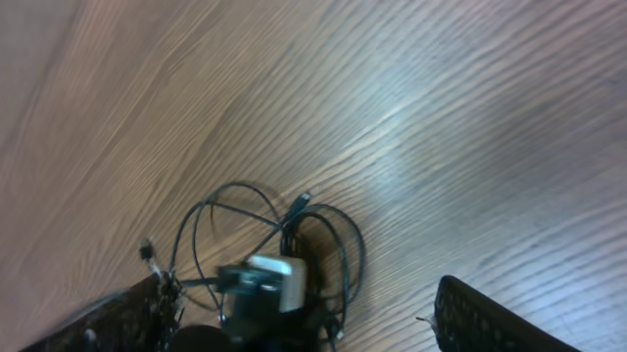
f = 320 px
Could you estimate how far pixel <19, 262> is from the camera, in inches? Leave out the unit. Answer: 24.9
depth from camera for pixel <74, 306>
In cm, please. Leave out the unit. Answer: 58.6
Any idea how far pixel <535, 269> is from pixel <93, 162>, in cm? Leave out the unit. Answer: 58.2
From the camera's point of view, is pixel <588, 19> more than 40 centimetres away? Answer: No.
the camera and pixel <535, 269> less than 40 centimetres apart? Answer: Yes.
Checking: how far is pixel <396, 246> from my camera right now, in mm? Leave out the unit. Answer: 328
